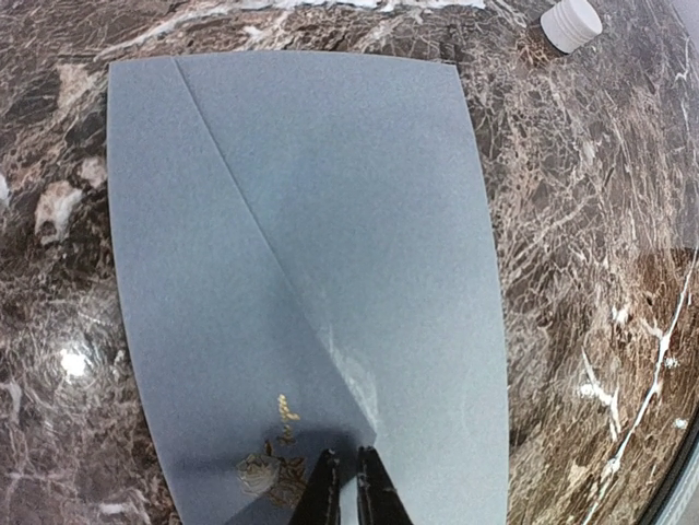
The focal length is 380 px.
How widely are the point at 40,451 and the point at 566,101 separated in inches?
9.19

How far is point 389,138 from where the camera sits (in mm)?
106

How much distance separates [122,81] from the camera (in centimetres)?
8.2

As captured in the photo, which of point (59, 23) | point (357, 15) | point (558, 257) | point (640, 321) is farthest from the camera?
point (640, 321)

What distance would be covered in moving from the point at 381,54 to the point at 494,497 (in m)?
0.162

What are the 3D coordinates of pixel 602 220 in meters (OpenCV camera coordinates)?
(0.120, -0.020, 0.142)

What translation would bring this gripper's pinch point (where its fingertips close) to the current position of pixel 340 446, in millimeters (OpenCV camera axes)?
(-2, -3, 4)

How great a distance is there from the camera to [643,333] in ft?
0.507

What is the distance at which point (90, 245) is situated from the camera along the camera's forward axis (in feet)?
0.260

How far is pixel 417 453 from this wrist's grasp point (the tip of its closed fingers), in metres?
0.025

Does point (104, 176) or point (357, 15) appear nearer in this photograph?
point (104, 176)

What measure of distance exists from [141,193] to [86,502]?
0.087 meters

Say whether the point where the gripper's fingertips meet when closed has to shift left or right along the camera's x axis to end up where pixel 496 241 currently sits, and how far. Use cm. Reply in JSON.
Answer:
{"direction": "right", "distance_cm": 5.0}

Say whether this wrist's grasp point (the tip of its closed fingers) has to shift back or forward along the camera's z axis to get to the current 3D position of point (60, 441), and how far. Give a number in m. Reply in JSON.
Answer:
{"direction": "back", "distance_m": 0.020}

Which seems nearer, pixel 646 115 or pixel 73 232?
pixel 73 232

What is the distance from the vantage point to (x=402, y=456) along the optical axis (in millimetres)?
102

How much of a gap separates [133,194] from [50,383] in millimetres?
54

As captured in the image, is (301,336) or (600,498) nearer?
(301,336)

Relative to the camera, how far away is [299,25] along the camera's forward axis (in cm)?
9.9

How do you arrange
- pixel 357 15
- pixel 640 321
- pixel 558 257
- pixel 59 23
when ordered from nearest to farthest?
pixel 59 23 < pixel 357 15 < pixel 558 257 < pixel 640 321

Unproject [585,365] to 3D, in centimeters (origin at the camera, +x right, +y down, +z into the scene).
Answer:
(10.7, 4.4, 13.5)

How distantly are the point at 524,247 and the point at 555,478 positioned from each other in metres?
0.105

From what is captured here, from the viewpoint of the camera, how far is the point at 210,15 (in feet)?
0.297

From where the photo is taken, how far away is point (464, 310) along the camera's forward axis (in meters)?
0.112

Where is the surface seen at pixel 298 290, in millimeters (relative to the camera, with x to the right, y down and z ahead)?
(-10, 7, 95)

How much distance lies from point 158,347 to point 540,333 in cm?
12.6

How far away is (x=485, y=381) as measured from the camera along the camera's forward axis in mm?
114
